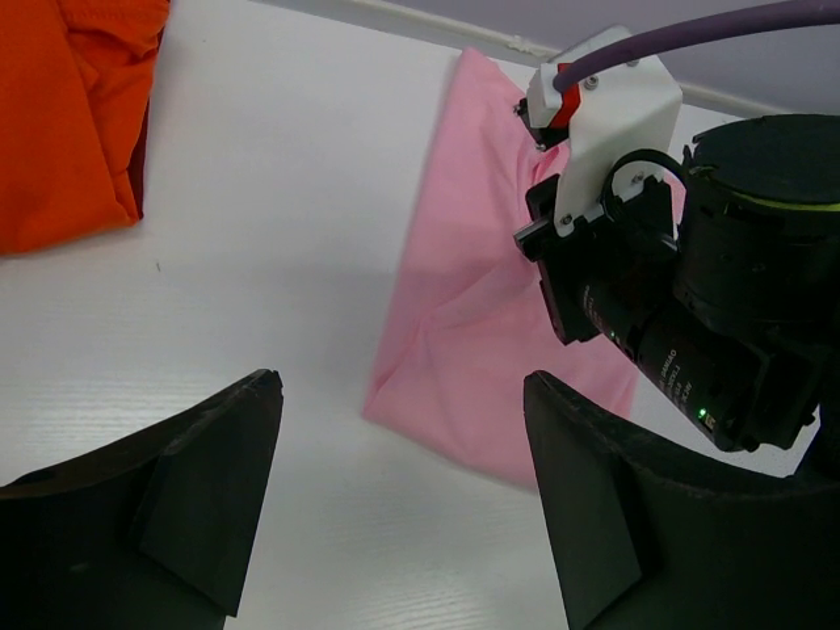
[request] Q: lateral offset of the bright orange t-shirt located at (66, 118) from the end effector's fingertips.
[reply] 8.4 inches left
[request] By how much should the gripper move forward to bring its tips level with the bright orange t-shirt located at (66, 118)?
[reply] 8.4 inches
